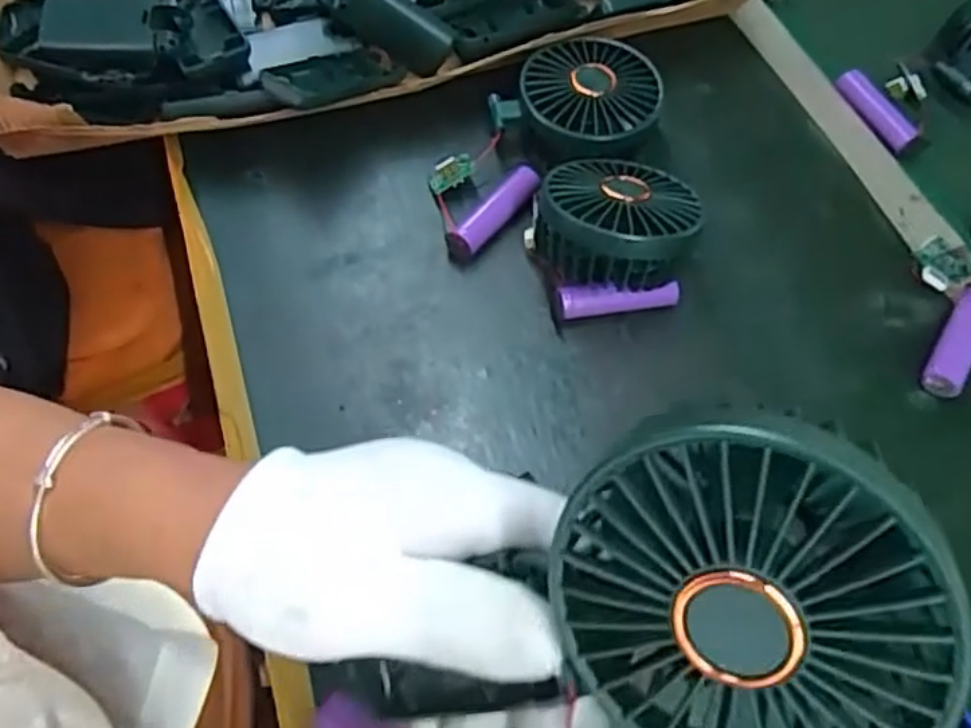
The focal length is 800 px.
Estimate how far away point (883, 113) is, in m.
0.523
